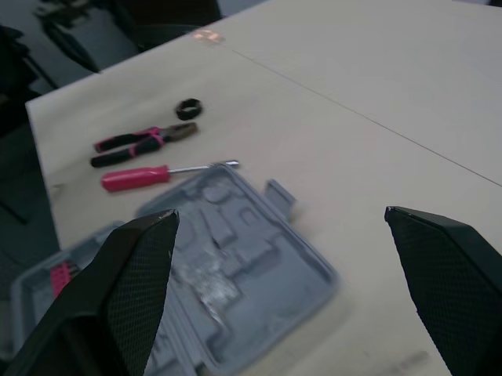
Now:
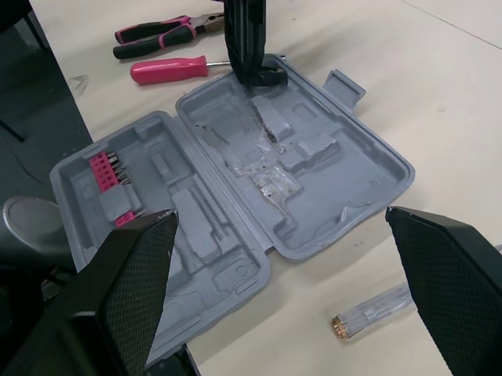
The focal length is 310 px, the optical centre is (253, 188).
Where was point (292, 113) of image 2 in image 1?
[238, 218]
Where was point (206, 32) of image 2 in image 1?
[172, 141]
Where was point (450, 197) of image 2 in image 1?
[376, 300]
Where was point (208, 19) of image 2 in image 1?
[174, 129]
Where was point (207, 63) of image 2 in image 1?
[170, 170]
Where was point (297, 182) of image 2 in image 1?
[236, 288]
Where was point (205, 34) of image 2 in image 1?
[171, 142]
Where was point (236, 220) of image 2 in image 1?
[172, 334]
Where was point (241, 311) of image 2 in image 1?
out of view
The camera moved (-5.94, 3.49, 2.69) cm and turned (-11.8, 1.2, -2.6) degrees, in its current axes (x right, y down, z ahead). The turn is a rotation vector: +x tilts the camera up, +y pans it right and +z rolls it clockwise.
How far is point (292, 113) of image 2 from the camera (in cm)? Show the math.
Same point in image 1: (238, 218)
Lens distortion: small
Corrected for the turn = (238, 218) rotated by (11.8, -1.2, 2.6) degrees = (232, 153)
Parallax in x = 232 - 292 = -60 px
Pixels from centre = 232 - 253 = -21 px
Depth = (focal length · move right - pixels from centre · move ahead) / parallax = (310 · (-5.94) - (-21) · 2.69) / (-60) = (-1841.4 - (-56.49)) / (-60) = -1784.91 / (-60) = 29.7 cm
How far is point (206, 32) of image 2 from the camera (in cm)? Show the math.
Same point in image 1: (172, 141)
Lens distortion: small
Corrected for the turn = (172, 141) rotated by (11.8, -1.2, 2.6) degrees = (164, 68)
Parallax in x = 164 - 206 = -42 px
Pixels from centre = 164 - 253 = -89 px
Depth = (focal length · move right - pixels from centre · move ahead) / parallax = (310 · (-5.94) - (-89) · 2.69) / (-42) = (-1841.4 - (-239.41)) / (-42) = -1601.99 / (-42) = 38.1 cm
